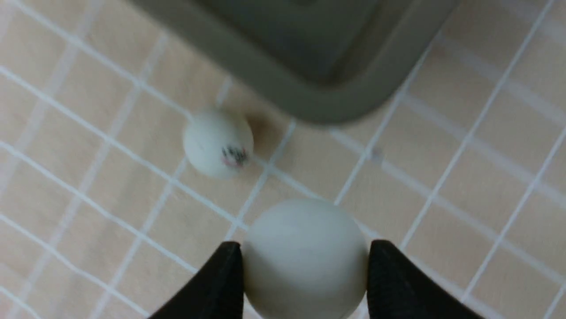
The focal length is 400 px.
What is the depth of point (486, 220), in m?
0.244
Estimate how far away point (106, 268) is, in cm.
25.5
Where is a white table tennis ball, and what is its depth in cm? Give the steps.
Pixel: (217, 135)
Edge pixels: (183, 136), (252, 150)
Span in pixels = √((252 − 183)² + (150 − 136)²) = 70 px
Real span ≈ 3.8 cm
Depth = focal length × real span / span in pixels = 400 × 3.8 / 70 = 21.7 cm
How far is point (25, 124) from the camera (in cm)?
25.6
